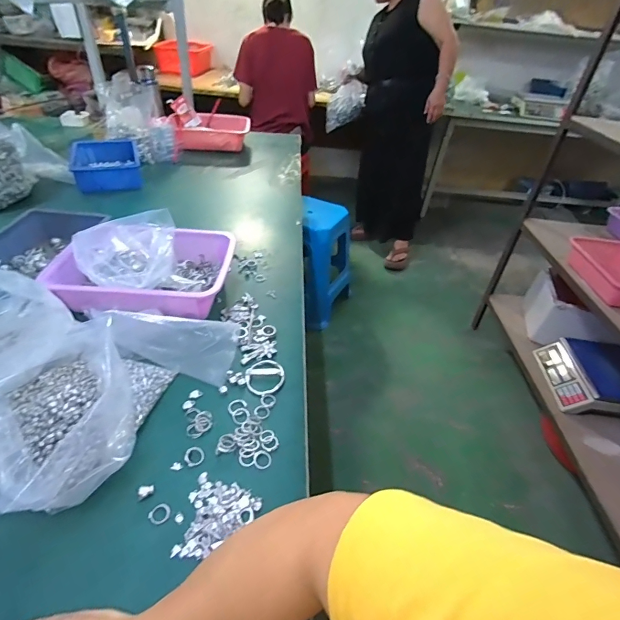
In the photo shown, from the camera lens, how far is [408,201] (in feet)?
7.327

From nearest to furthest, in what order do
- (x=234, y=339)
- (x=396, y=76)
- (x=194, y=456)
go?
(x=194, y=456)
(x=234, y=339)
(x=396, y=76)

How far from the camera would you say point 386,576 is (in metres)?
0.210

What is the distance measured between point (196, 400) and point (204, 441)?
0.070 meters

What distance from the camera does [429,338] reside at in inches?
71.47

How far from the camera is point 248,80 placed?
6.483 ft

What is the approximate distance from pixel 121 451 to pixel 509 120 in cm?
247.0

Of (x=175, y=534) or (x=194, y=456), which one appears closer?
(x=175, y=534)

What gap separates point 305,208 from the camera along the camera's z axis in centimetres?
167.0

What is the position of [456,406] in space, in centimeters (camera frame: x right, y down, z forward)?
(56.9, 37.3, 144.8)

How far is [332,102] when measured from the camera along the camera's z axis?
1.969 metres

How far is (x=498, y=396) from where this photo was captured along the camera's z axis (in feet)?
4.724

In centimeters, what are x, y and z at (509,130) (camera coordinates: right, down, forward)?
(114.4, -103.1, 214.2)

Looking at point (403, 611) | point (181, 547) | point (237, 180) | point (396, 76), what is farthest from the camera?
point (396, 76)

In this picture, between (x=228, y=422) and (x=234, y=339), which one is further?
(x=234, y=339)

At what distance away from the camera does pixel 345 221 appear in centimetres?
168.1

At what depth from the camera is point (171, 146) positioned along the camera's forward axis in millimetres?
1247

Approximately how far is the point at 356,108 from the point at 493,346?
1.368 meters

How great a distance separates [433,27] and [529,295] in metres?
1.226

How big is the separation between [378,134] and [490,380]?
1394 mm

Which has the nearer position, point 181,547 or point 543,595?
point 543,595

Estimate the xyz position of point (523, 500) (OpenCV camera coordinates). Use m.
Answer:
(0.662, 0.591, 1.159)

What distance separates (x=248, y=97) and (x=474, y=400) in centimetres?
185.4
